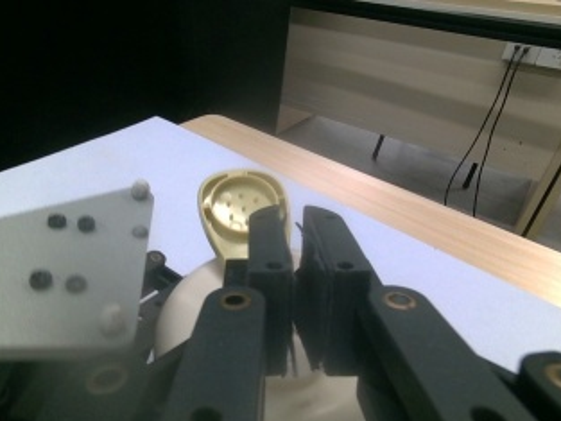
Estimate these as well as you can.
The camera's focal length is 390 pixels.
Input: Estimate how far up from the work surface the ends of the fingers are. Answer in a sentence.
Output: The fingertips are 14.0 centimetres off the work surface.
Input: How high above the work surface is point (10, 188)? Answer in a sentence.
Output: Point (10, 188) is 0.0 centimetres above the work surface.
